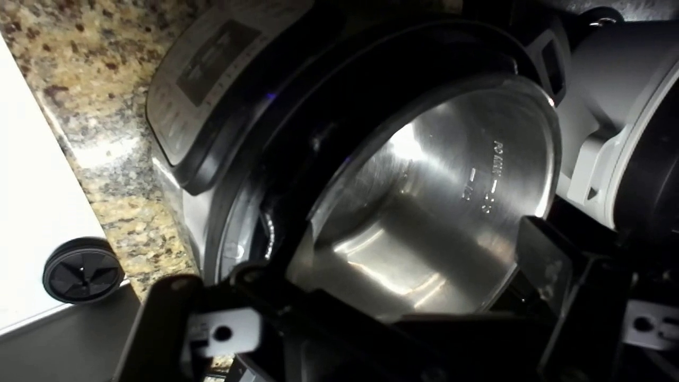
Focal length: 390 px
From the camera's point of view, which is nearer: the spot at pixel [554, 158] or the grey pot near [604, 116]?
spot at pixel [554, 158]
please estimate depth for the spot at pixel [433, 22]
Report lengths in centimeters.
16.9
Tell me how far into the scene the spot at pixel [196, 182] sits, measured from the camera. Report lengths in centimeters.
17.4
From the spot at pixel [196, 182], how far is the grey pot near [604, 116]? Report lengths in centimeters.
39.8
